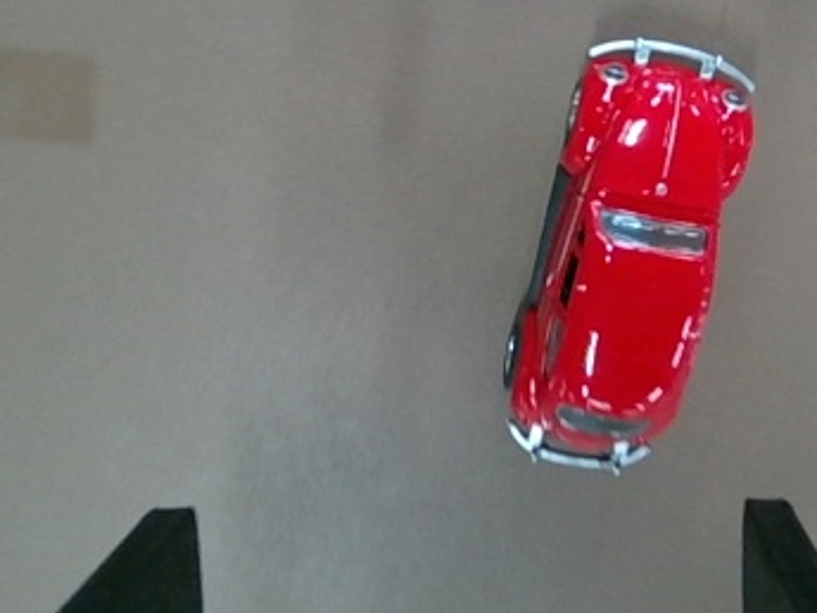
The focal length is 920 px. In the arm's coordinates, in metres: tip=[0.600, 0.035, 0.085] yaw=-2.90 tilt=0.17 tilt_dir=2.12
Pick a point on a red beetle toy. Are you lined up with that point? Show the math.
Red beetle toy: pixel (604, 340)
Where the gripper would land: (479, 317)
Offset right in the image ≈ 0.031 m
Offset up in the image ≈ 0.007 m (measured in the arm's xy plane; from this camera angle, the point appears below the landing spot)
Image right, in the arm's axes = (cos(yaw), sin(yaw)) = (cos(-2.90), sin(-2.90)) = (-0.971, -0.239)
Image up, in the arm's axes = (-sin(yaw), cos(yaw)) = (0.239, -0.971)
Move = offset right · image right + offset up · image up = 0.031 · (-0.971, -0.239) + 0.007 · (0.239, -0.971) = (-0.028, -0.014) m
Target = tip + move = (0.600, 0.035) + (-0.028, -0.014) = (0.572, 0.021) m
Length of the move = √((-0.028)² + (-0.014)²) = 0.031 m
Lined up (within 0.02 m)? 0.031 ≥ 0.02, so no
